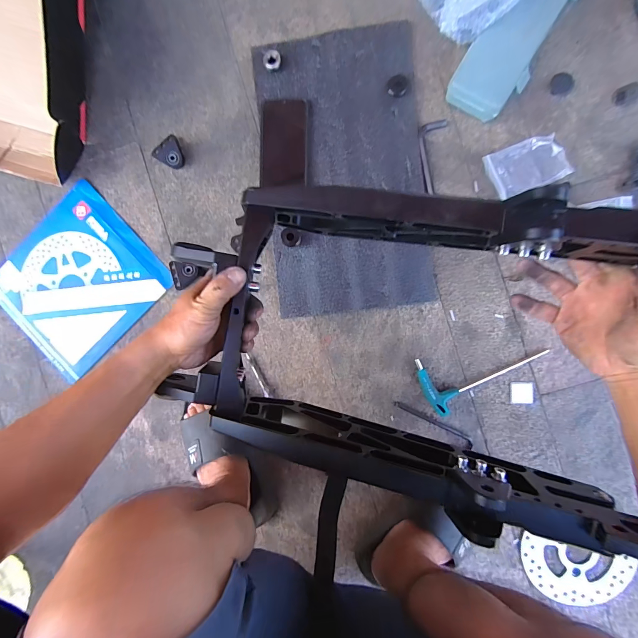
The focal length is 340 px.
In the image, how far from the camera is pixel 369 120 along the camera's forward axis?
528 millimetres

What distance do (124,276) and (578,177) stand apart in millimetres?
732

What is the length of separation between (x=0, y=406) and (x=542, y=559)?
94.2 centimetres

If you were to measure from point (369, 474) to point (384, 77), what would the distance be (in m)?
0.564

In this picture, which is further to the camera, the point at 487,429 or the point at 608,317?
the point at 487,429

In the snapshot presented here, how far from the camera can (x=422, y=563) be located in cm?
44.1

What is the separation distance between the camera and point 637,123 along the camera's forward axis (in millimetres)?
505

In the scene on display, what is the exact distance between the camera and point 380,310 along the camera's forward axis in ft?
1.781

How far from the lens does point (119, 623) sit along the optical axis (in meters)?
0.158

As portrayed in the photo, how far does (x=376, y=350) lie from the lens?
0.549 m

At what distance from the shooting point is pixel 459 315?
536mm

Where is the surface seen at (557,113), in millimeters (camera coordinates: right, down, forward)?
(358, -308, 505)

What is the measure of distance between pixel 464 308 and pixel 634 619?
54.9 centimetres

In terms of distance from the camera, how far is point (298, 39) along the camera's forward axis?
20.88 inches

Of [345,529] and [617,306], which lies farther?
[345,529]

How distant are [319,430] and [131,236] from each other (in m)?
0.461

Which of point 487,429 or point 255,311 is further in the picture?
point 487,429

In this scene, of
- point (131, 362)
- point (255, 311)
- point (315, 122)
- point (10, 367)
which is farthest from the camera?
point (10, 367)

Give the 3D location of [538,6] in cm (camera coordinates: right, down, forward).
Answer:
(30.2, -43.0, 46.2)

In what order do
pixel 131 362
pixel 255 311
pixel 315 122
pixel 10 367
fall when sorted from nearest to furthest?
pixel 131 362 → pixel 255 311 → pixel 315 122 → pixel 10 367

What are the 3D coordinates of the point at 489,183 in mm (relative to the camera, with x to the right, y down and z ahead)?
(264, -210, 521)

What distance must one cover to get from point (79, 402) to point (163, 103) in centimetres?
51.8

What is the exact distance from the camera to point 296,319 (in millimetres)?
552
